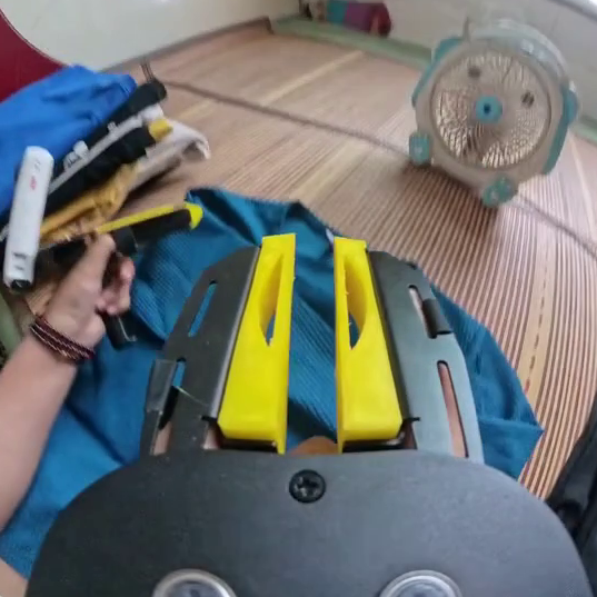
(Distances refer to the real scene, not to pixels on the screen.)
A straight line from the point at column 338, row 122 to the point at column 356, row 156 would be 14 centimeters long.
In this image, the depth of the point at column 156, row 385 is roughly 7 centimeters.
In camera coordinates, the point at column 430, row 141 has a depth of 46 centimeters.
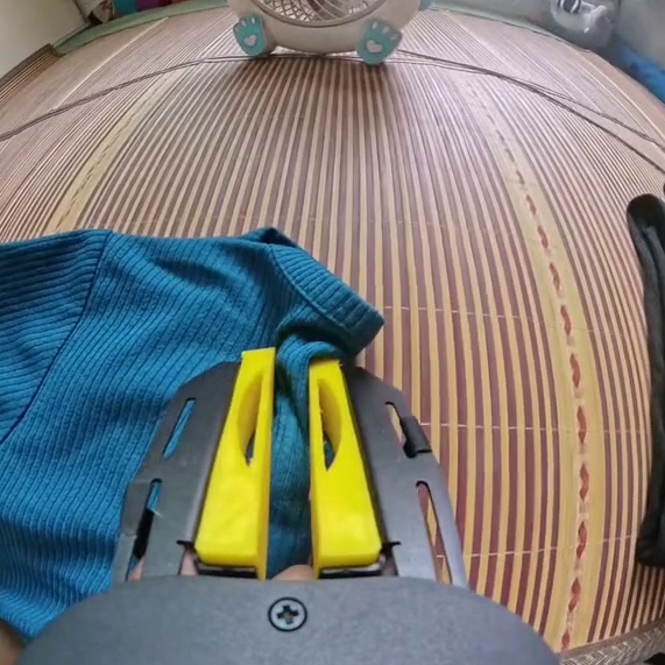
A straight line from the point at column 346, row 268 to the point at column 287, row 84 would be 28 centimeters long.
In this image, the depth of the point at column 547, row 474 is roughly 15 centimeters.
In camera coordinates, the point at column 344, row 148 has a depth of 26 centimeters.
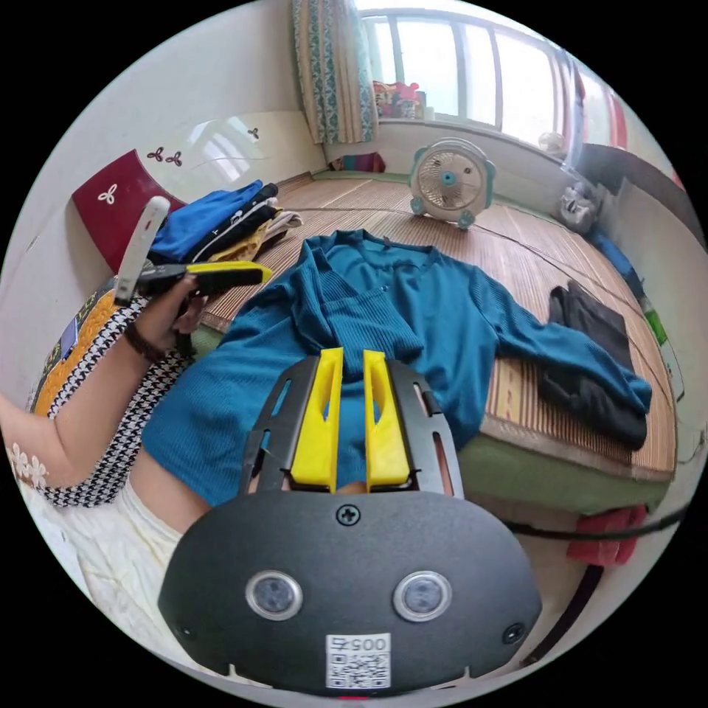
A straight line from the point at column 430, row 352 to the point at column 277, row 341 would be 25 centimeters long.
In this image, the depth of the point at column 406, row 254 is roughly 44 centimeters.
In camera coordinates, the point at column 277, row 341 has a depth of 33 centimeters.
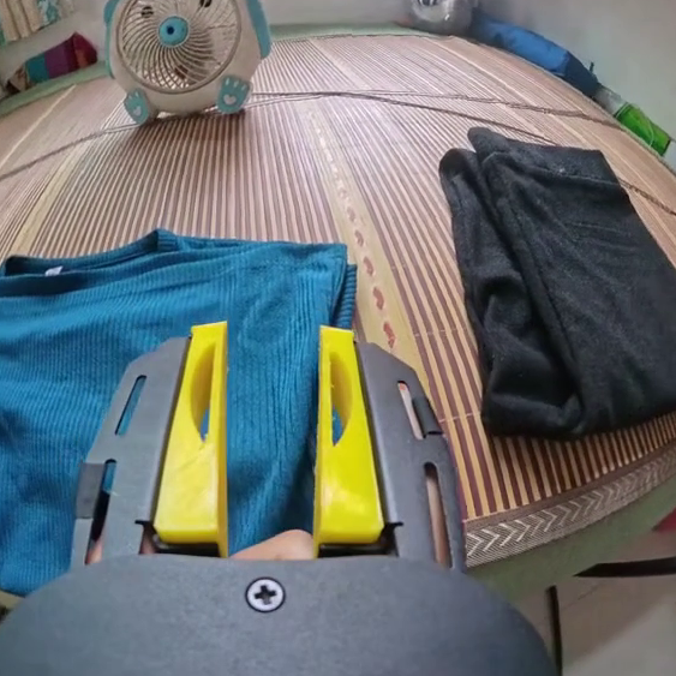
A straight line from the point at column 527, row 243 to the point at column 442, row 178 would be 14 centimeters long.
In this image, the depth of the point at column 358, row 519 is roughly 6 centimeters.
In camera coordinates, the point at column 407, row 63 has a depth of 64 centimeters.
